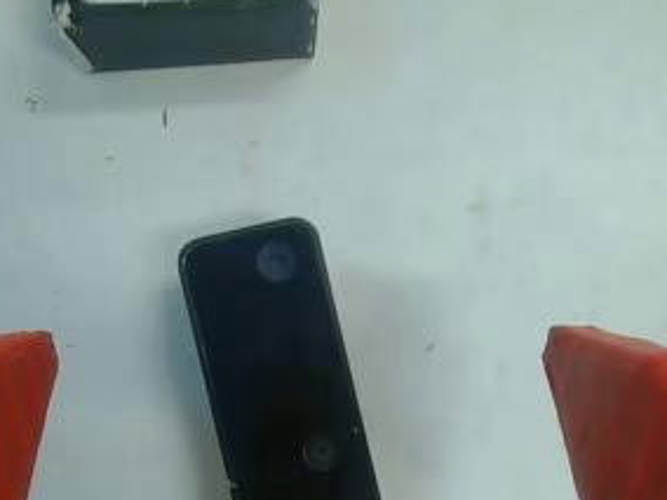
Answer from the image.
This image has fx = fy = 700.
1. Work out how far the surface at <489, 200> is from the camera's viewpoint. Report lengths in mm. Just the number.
158
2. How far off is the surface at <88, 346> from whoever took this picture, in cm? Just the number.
14.4
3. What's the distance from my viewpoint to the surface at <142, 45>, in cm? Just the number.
14.8
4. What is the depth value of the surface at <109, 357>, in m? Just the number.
0.144
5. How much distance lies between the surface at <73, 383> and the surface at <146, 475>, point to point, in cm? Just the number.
2.4
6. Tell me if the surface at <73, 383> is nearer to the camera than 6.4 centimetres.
No.
